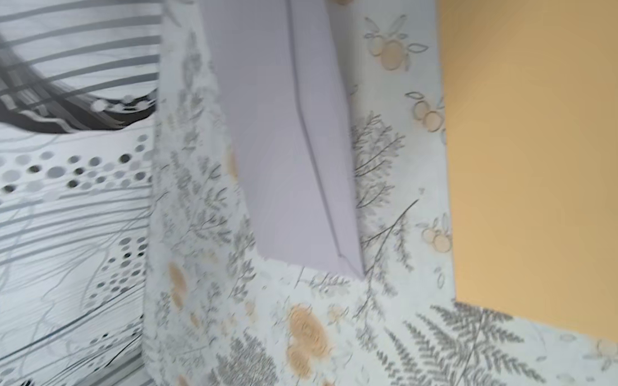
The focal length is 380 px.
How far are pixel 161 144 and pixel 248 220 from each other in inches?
5.33

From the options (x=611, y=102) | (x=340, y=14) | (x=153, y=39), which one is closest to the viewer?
(x=611, y=102)

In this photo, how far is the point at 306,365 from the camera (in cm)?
32.4

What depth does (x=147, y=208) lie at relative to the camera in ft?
1.630

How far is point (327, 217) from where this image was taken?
0.829 feet

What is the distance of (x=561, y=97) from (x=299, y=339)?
25.3 centimetres

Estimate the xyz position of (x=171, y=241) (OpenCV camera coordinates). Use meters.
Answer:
(-0.161, 0.054, 0.435)

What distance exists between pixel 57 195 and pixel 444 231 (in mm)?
389

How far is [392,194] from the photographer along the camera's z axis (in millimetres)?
213

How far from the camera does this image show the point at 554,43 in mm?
144

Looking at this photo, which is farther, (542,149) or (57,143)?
(57,143)

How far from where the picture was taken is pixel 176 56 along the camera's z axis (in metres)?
0.315

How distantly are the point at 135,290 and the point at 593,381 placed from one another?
60.0 cm

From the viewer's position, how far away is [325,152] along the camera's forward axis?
0.237 metres

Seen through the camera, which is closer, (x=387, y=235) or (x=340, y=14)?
(x=340, y=14)

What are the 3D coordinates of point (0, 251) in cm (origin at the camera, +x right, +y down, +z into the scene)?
(-32.3, 5.7, 38.8)

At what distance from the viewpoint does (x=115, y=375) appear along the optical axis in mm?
699
